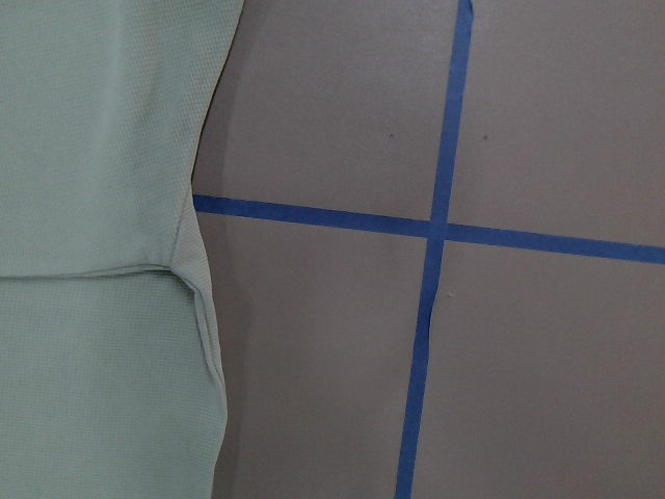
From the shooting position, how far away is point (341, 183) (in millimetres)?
282

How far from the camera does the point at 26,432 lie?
0.281 m

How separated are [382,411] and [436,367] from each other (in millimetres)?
41

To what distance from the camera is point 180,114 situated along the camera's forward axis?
27.3 cm

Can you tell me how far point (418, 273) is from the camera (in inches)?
11.18

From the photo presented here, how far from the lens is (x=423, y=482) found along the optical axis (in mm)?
289

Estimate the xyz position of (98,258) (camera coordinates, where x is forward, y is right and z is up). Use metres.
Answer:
(0.279, -0.137, -0.006)

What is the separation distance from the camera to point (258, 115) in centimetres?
28.0

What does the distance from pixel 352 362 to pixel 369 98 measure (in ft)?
0.511

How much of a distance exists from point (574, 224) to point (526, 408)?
11.4 cm

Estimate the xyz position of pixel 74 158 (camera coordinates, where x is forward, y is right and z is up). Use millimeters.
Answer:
(280, -151, 52)

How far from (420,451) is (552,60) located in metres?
0.244

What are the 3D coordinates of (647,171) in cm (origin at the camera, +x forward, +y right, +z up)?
(28.4, 18.6, 4.6)

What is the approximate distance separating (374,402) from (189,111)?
200 millimetres

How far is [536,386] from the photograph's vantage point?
28.8 centimetres

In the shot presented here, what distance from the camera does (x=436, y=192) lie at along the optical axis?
282mm

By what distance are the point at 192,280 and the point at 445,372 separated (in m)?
0.157

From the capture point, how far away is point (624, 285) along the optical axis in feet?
0.940
